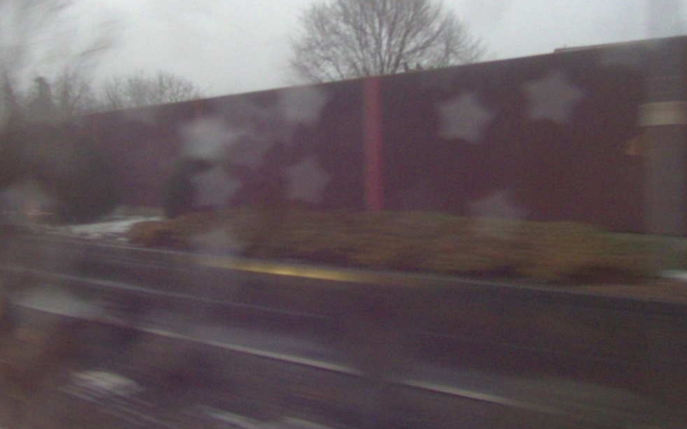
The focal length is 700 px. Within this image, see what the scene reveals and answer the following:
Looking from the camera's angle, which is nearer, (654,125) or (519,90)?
(654,125)

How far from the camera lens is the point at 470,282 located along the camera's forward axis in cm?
916

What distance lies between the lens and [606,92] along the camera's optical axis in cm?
1057

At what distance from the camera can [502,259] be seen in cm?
906

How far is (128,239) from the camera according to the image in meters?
13.5

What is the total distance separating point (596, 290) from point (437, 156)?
4.92m

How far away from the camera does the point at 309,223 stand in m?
11.2

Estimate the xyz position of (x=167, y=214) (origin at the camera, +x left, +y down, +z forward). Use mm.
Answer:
(3917, 4, 15209)

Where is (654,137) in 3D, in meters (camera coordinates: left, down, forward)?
(-4.24, -1.05, 10.20)

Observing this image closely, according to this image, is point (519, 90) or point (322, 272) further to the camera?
point (519, 90)

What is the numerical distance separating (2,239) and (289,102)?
10353mm

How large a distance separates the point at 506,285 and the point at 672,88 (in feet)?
9.36

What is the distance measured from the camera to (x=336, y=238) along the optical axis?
1042 centimetres

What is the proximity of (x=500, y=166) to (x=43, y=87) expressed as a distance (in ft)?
27.4

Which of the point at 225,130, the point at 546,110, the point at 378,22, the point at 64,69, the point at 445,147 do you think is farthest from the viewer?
the point at 378,22

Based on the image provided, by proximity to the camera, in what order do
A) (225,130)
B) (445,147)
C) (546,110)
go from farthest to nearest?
(225,130) → (445,147) → (546,110)

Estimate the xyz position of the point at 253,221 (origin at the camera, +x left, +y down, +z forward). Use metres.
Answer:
(1.55, 0.12, 11.89)

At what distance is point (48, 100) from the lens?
16.8ft

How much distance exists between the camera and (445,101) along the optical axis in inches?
492

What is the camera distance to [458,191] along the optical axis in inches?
492

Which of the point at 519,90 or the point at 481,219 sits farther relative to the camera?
the point at 519,90

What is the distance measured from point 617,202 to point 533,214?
1.30 metres

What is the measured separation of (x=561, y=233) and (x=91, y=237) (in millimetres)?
5999
